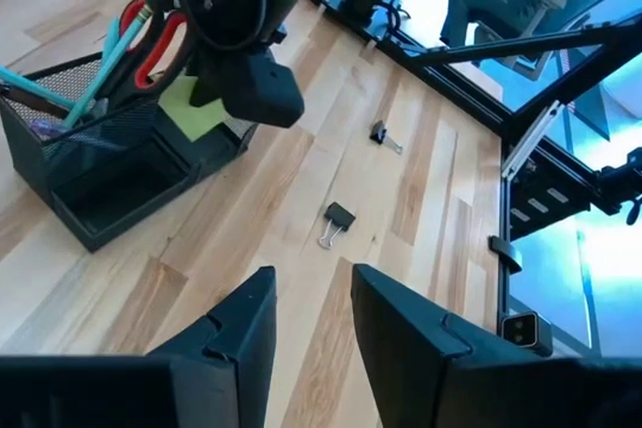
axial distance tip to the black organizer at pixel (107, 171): 24.7 centimetres
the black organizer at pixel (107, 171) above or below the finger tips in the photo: above
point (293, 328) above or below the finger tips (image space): below
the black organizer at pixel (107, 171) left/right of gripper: left
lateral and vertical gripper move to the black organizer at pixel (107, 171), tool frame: left: 16.9 centimetres; down: 2.5 centimetres
